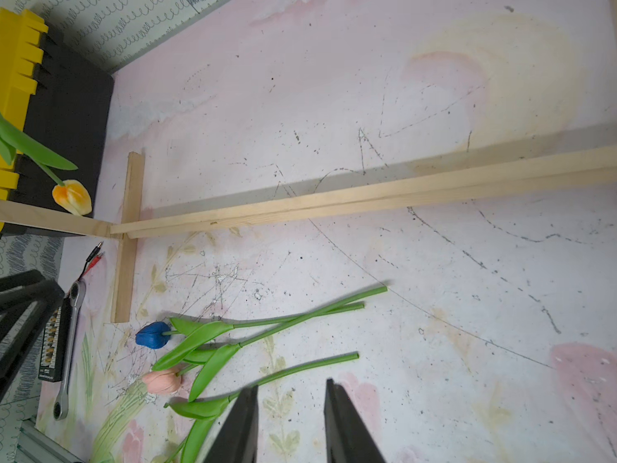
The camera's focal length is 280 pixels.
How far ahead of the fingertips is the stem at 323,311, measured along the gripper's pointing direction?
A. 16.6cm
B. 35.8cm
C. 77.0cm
A
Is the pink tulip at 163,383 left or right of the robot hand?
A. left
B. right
A
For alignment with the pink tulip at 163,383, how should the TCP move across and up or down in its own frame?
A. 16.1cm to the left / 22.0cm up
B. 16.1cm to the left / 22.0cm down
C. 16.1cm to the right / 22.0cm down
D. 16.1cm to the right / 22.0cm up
B
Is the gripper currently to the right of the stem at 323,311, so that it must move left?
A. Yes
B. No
B
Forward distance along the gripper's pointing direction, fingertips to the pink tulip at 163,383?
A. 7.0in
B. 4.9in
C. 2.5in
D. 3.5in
A
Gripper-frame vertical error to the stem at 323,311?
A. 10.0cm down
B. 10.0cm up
A
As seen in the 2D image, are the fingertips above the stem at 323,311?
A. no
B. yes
A
